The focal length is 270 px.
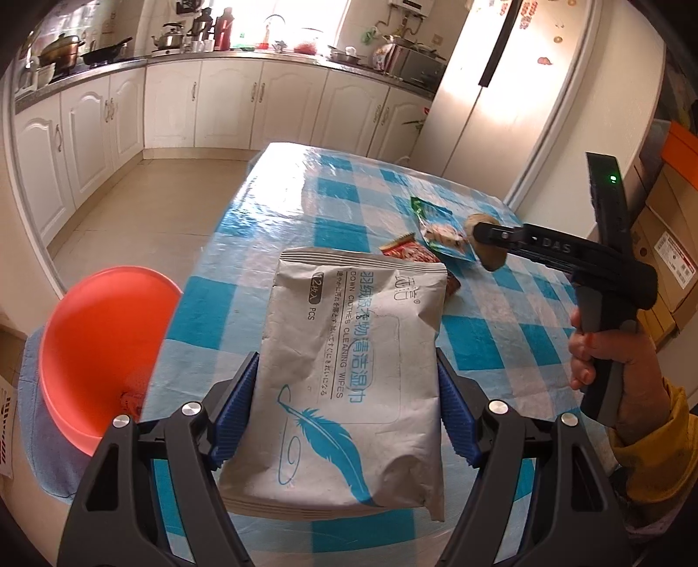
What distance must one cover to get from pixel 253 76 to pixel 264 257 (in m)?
1.665

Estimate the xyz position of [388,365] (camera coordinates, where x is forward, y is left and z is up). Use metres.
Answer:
(0.109, -0.018, -0.034)

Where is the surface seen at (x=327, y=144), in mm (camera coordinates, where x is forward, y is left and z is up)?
(1637, 122, 956)

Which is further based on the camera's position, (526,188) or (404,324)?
(526,188)

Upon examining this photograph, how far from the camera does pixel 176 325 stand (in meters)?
0.146

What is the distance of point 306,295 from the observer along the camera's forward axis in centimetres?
13.2

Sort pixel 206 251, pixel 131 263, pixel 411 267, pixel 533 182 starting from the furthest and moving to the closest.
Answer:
pixel 131 263 > pixel 533 182 > pixel 206 251 > pixel 411 267

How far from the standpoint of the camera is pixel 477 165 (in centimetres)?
86.7

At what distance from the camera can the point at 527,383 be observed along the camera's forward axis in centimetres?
19.1

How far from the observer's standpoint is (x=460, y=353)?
19.6 cm

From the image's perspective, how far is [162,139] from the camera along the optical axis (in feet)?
4.375

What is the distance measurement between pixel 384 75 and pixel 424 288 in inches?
71.78

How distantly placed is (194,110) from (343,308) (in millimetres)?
1887

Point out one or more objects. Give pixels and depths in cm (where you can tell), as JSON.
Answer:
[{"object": "fridge", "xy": [511, 87], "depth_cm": 63.2}, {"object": "orange basin", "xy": [100, 349]}]

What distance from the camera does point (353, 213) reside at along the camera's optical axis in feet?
1.005

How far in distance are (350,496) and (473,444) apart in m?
0.046

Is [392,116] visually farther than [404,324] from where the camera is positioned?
Yes

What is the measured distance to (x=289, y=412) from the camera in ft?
0.312
